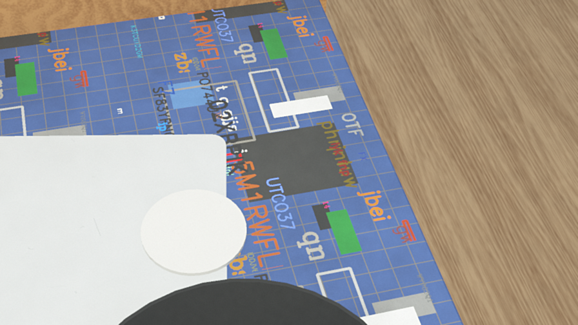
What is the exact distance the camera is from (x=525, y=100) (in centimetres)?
198.4

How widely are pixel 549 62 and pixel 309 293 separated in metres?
1.547

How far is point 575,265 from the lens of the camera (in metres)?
1.695

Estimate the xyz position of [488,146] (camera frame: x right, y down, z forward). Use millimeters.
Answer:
(411, -33, 1889)

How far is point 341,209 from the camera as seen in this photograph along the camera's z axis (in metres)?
0.784

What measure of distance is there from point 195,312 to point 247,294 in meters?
0.041

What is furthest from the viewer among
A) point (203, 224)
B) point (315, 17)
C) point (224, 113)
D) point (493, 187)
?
point (493, 187)

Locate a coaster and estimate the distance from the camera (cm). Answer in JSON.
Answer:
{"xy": [193, 232], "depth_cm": 75.6}

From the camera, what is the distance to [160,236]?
2.469 ft

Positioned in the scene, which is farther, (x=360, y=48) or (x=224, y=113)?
(x=360, y=48)

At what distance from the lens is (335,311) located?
2.187 feet

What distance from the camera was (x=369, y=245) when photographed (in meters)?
0.760

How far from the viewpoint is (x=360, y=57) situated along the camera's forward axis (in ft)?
6.755

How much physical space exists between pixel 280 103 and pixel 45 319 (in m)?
0.301

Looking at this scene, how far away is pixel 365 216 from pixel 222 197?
12.3 centimetres

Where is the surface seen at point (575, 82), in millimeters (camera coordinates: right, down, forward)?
(636, -178, 2031)

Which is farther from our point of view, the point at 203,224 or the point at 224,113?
the point at 224,113

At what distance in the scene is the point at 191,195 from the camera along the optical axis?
783 mm
